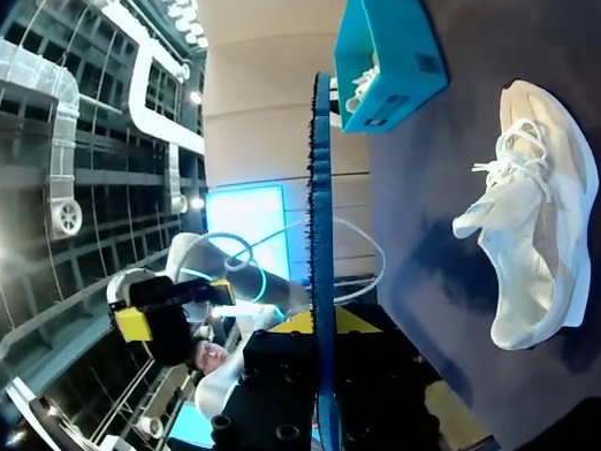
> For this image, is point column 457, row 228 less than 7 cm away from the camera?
No.
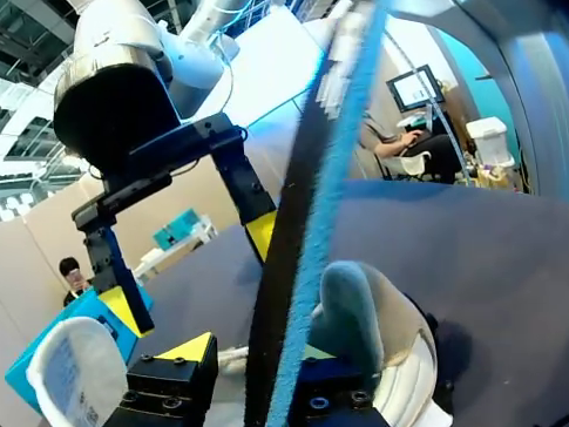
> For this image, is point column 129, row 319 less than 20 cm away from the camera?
Yes.
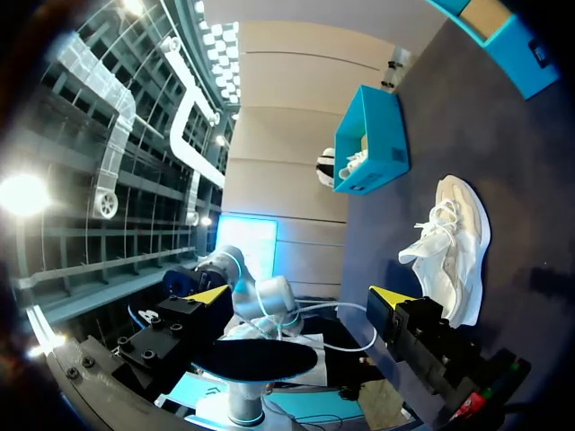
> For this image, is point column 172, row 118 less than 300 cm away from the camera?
No.
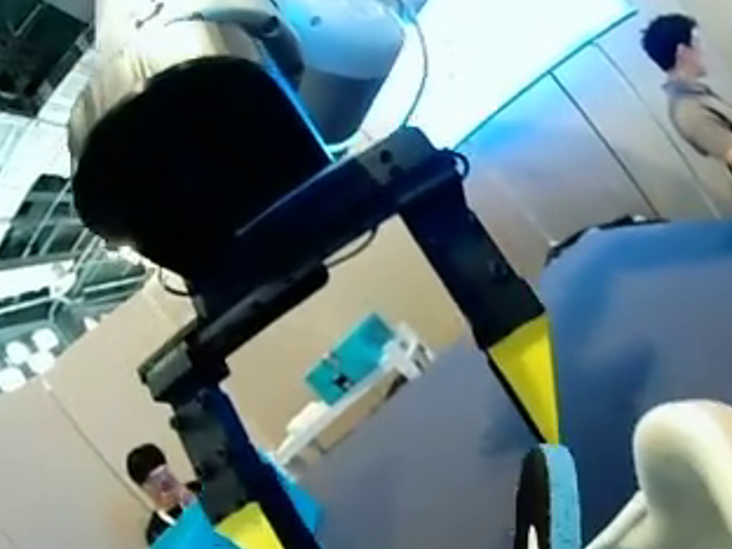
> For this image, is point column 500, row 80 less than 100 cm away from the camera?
No.
